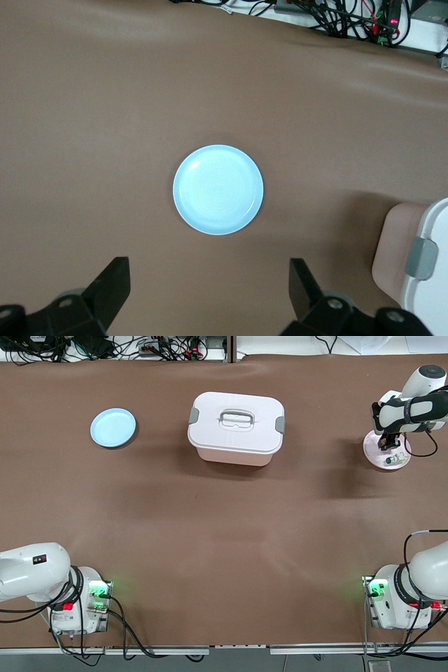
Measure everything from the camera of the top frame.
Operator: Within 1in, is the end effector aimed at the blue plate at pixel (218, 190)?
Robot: yes
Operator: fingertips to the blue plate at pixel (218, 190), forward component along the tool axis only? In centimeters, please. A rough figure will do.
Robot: roughly 41cm
